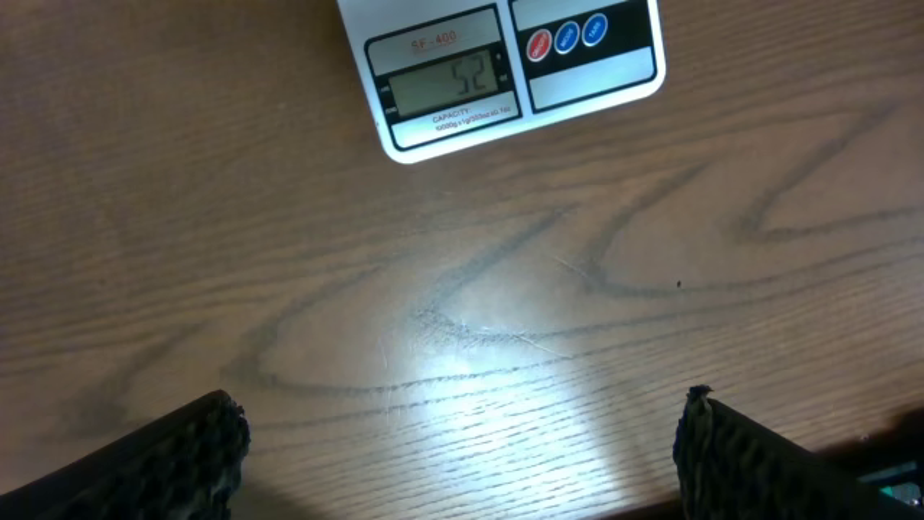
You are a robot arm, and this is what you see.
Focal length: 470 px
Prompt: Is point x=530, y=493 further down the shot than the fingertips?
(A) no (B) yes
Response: B

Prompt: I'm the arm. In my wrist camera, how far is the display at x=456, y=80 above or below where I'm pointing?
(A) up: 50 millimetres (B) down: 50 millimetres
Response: A

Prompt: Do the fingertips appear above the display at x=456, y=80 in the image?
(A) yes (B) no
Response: B

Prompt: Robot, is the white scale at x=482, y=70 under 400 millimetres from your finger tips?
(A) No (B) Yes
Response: B

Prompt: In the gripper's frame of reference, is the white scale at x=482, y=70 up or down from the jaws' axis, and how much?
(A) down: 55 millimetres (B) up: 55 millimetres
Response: B

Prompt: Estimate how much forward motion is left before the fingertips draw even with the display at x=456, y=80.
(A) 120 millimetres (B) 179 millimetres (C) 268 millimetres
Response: B

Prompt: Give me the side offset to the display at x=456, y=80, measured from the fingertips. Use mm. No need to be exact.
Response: Left: 4 millimetres

